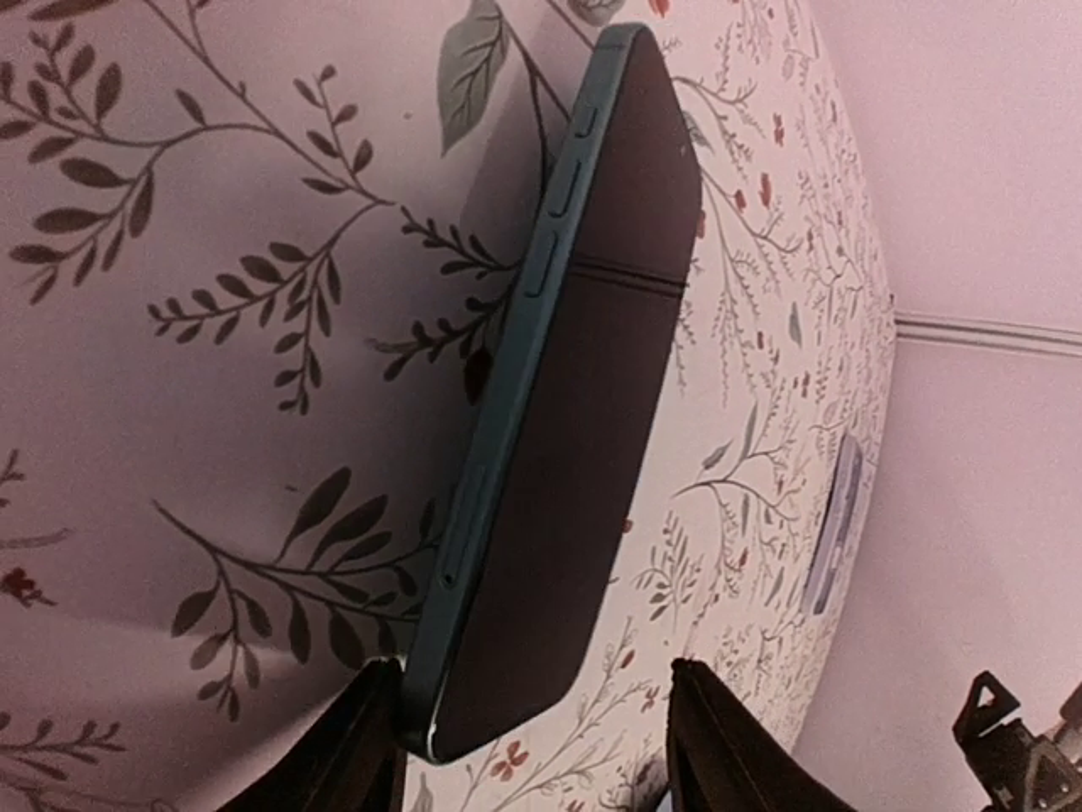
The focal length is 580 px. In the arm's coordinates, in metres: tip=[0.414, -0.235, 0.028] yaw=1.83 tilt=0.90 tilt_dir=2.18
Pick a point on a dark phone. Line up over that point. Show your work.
Dark phone: pixel (531, 542)
Spot straight below the gripper: (502, 670)
Offset right in the image ≈ 0.009 m
Offset up in the image ≈ 0.025 m
Image right, in the arm's axes = (cos(yaw), sin(yaw)) = (cos(1.83), sin(1.83)) = (-0.256, 0.967)
Image up, in the arm's axes = (-sin(yaw), cos(yaw)) = (-0.967, -0.256)
Move = offset right × image right + offset up × image up = 0.009 × (-0.256, 0.967) + 0.025 × (-0.967, -0.256) = (-0.026, 0.002) m
New position = tip + move = (0.414, -0.235) + (-0.026, 0.002) = (0.388, -0.233) m
Distance to move = √((-0.026)² + 0.002²) = 0.026 m
Lined up before moving (within 0.02 m)? 0.026 ≥ 0.02, so no
